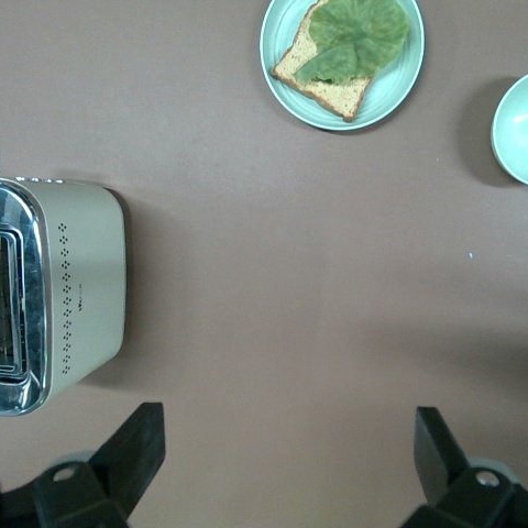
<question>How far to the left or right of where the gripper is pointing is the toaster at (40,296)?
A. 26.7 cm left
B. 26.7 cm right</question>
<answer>A</answer>
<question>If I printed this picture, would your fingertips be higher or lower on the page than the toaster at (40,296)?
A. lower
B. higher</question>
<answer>A</answer>
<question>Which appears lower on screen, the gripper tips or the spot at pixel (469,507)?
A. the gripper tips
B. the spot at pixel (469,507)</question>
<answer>B</answer>
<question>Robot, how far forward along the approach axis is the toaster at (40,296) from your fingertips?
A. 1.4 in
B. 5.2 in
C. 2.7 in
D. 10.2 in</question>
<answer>D</answer>
